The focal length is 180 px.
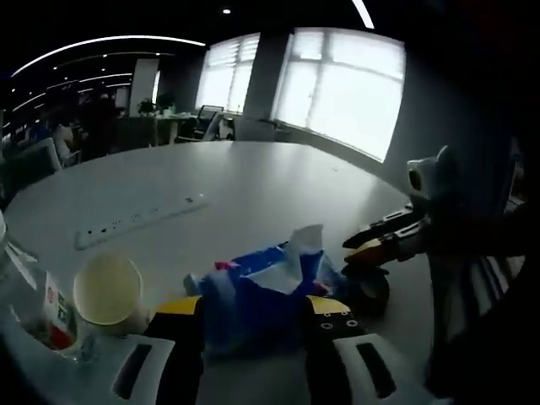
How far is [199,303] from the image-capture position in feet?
0.29

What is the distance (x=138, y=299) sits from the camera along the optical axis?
10.7 centimetres

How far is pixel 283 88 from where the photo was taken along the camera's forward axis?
233.0 cm

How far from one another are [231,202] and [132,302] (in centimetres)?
30.6

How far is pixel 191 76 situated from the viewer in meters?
3.35

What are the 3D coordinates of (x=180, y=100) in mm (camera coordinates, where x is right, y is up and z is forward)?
(-2339, 3154, 3892)

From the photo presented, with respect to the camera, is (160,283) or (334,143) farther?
(334,143)

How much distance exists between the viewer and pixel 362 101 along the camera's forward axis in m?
1.62

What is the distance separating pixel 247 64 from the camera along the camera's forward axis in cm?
248.5

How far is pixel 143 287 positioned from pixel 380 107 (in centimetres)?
242.4

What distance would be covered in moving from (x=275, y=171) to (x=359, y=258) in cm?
44.5

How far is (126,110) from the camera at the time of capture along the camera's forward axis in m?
2.99

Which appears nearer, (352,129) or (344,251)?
(344,251)

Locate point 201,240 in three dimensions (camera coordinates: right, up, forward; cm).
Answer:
(-10.3, -4.5, 28.2)

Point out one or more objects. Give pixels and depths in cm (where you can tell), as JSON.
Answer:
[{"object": "paper cup", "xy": [107, 289]}, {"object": "blue tissue pack", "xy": [261, 291], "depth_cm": 15.5}, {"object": "white table", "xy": [254, 181], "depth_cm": 49.5}]

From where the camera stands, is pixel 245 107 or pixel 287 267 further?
pixel 245 107

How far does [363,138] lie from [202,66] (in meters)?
4.00

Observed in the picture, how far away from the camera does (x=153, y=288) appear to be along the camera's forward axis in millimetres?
191
